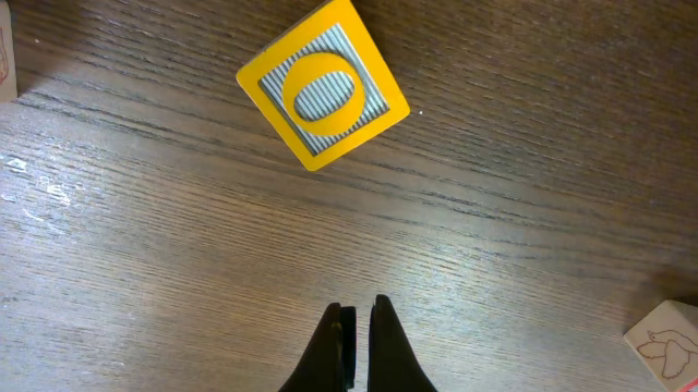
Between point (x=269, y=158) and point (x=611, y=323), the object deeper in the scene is point (x=611, y=323).
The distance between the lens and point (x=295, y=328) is 16.9 cm.
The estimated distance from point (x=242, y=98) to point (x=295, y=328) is 11.0 cm.
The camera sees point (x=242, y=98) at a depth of 11.1 cm.
